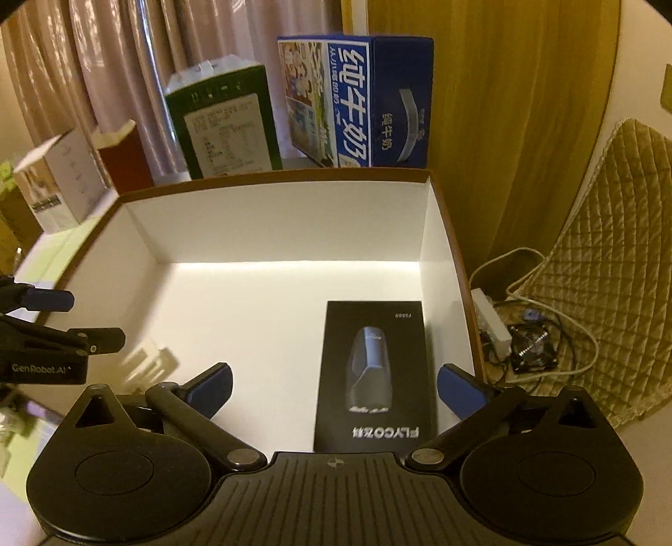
- Tell me the distance between the camera and pixel (350,386).
(A) 0.351m (B) 0.575m (C) 0.214m (D) 0.944m
- C
- Pixel (360,162) or pixel (492,256): which one is nearer the camera?
(A) pixel (492,256) (B) pixel (360,162)
- B
- Say whether pixel (429,468) is located less than 0.02m from the camera that shot this.
(A) Yes (B) No
- B
- How much extra distance from the camera does pixel (232,276) have compared with pixel (158,342)?
(A) 0.051m (B) 0.089m
- A
- How much distance separates the camera from pixel (263,392)?
(A) 0.262m (B) 0.128m
- A
- how far between pixel (360,162) and pixel (263,392)
(A) 0.140m (B) 0.293m (C) 0.032m (D) 0.067m
- B
- Quick check: how far is pixel (429,468) from pixel (492,256)?
(A) 1.540m (B) 0.761m
- B
